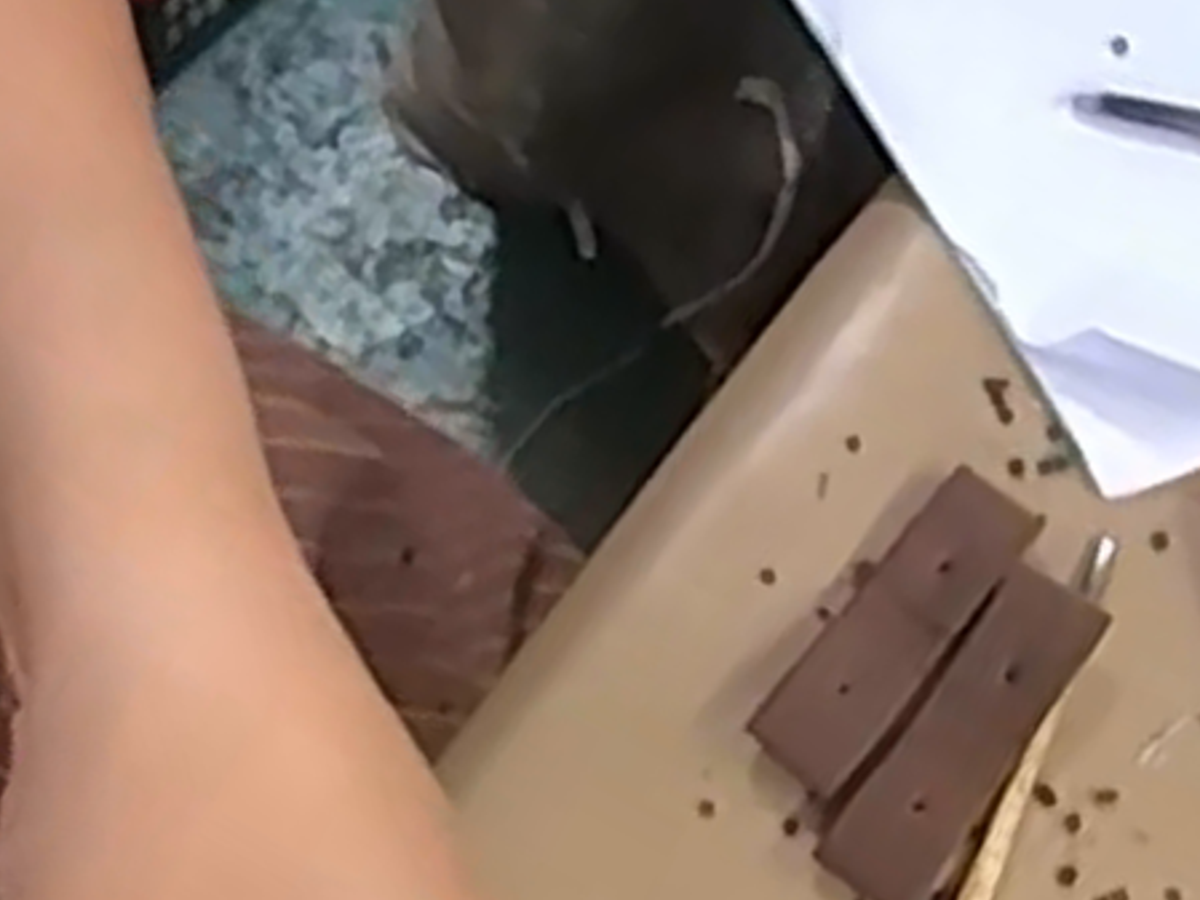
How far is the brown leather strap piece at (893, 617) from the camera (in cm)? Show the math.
Opposite edges: (1003, 491), (785, 771)
Physical size ≈ 6.1 cm
Size in the image = √((1003 - 785)² + (771 - 491)²) = 355 px
Focal length ≈ 2020 px
Depth = focal length · physical size / size in the image = 2020 · 6.1 / 355 = 34.7 cm
